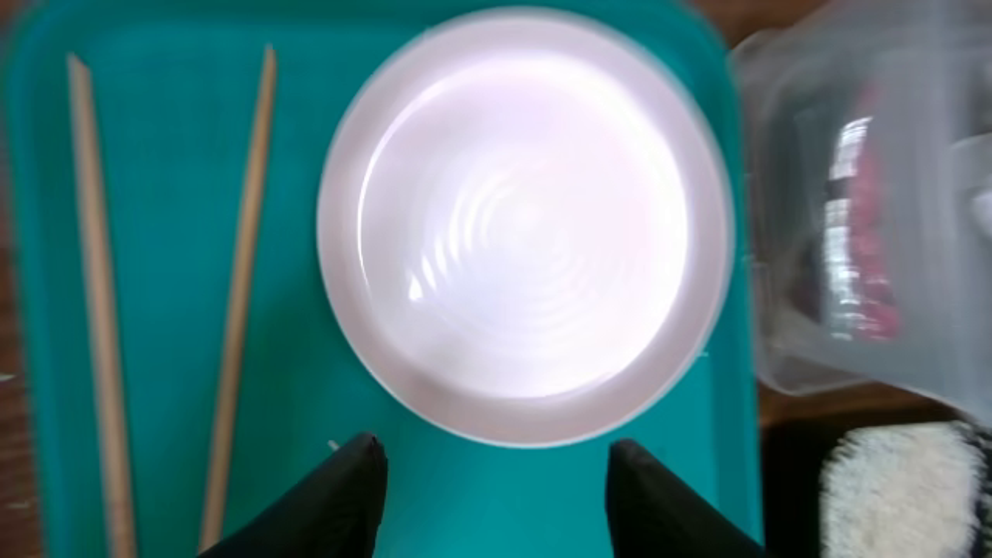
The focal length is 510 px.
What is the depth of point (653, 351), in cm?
24.0
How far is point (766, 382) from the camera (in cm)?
26.4
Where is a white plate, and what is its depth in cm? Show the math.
Pixel: (524, 241)
Opposite edges: (318, 227), (730, 227)
Size in the image = 730 − 318 = 412 px
True size ≈ 18.4 cm
Distance from the camera = focal length × true size ÷ size in the image = 510 × 18.4 ÷ 412 = 22.8 cm
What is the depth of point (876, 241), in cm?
20.4
